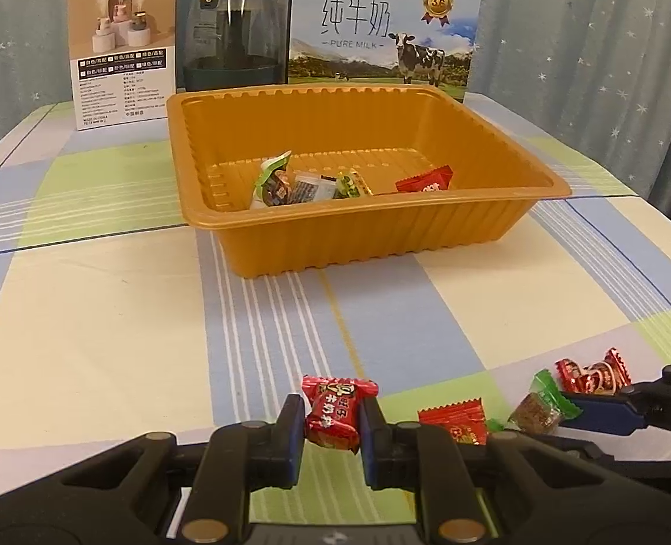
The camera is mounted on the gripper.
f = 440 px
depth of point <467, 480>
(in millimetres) 73 millimetres
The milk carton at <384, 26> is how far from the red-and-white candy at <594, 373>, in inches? 19.5 inches
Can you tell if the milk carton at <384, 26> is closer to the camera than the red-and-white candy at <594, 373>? No
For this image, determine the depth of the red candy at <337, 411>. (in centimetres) 14.1 centimetres
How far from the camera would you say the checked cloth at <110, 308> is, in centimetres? 23.9 centimetres
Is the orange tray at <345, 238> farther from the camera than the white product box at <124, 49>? No
